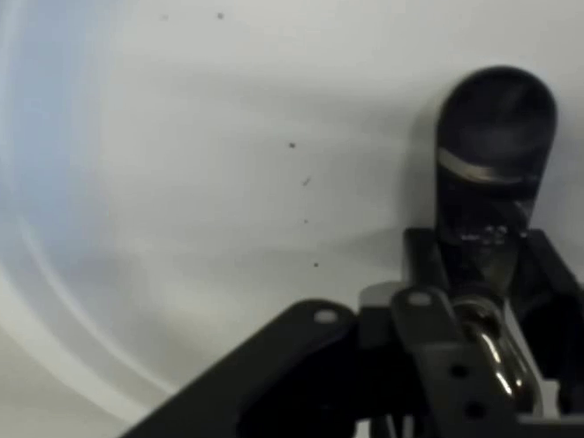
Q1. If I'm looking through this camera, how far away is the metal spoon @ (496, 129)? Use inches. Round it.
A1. around 6 inches

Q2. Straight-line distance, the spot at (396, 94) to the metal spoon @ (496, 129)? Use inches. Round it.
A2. around 1 inch

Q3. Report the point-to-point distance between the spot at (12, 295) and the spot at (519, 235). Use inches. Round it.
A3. around 5 inches

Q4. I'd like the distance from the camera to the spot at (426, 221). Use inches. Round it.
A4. around 7 inches

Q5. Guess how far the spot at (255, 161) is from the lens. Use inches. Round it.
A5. around 6 inches

